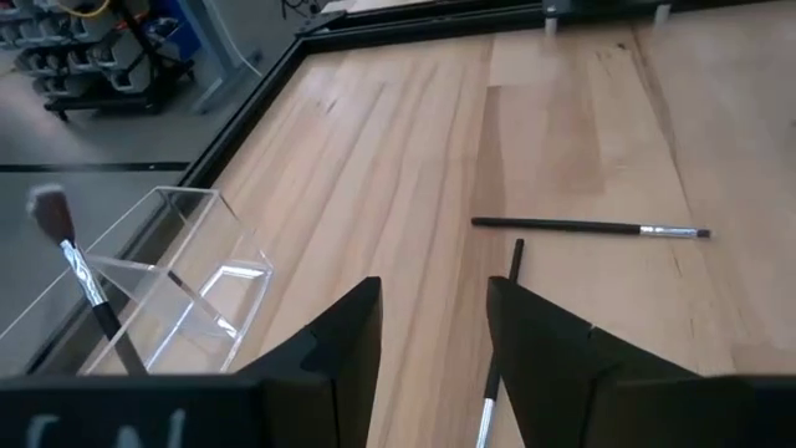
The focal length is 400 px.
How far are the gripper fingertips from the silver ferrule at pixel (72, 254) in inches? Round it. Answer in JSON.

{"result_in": 9}

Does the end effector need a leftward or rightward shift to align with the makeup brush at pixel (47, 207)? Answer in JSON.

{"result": "left"}

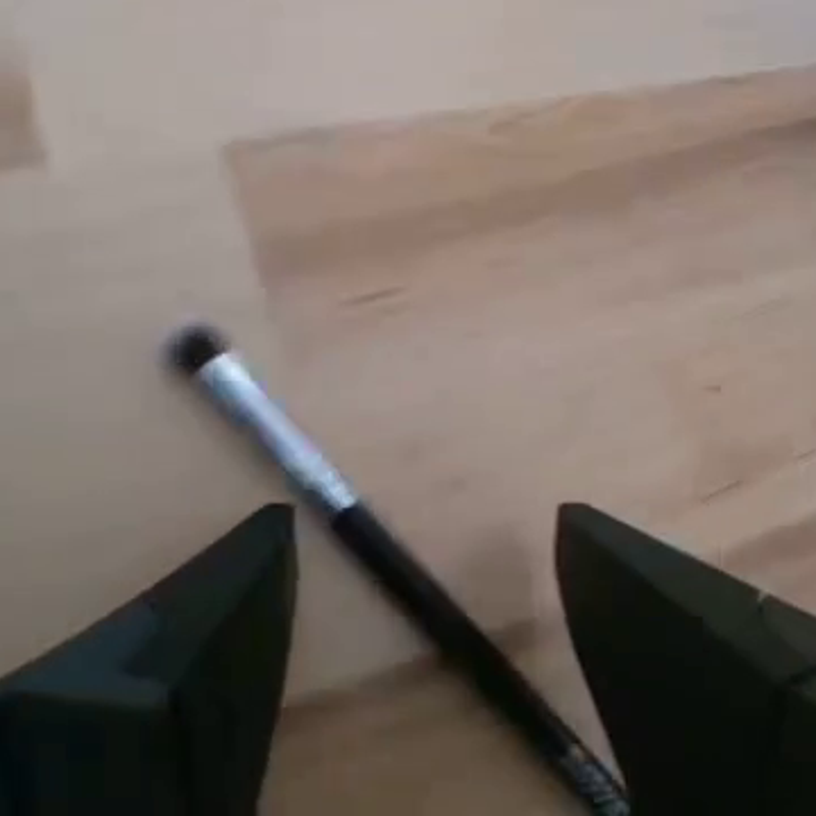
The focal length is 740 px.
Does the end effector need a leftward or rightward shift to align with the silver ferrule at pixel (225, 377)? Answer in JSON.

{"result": "left"}

